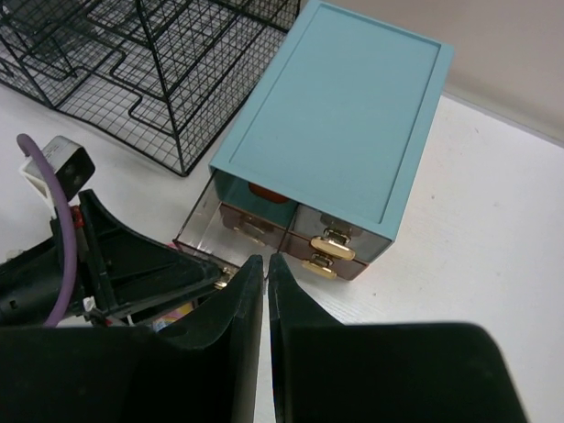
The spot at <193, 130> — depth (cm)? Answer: 48.3
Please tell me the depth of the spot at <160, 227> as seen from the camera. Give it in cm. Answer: 42.8
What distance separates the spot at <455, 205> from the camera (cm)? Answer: 45.9
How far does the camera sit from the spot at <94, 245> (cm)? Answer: 24.6
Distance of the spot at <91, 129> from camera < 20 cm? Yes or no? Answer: no
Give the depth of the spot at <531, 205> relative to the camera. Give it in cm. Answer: 46.4
